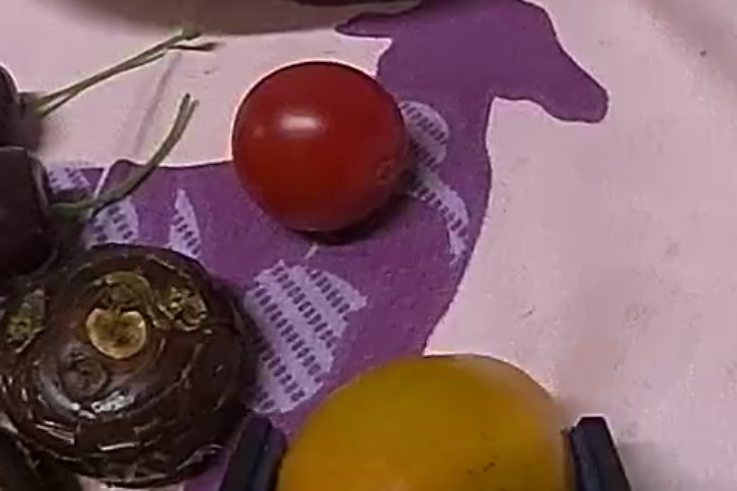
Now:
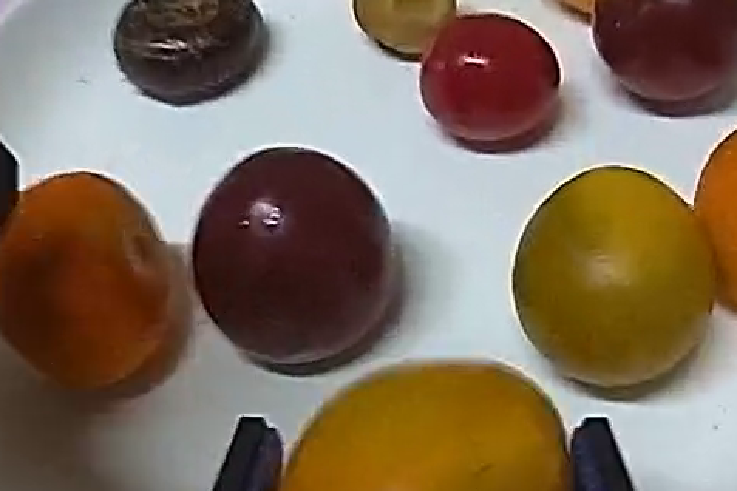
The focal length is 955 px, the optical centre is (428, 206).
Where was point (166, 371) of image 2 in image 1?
out of view
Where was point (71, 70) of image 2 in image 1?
out of view
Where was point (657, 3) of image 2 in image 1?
out of view
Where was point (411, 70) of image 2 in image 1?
out of view
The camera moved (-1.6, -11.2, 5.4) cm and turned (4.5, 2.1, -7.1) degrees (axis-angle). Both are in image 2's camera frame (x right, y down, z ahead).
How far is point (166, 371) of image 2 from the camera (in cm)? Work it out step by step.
In image 1: out of view, so can't triangulate
Estimated depth ≈ 19.7 cm
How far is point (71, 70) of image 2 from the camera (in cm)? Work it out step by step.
In image 1: out of view, so can't triangulate
Estimated depth ≈ 26.0 cm
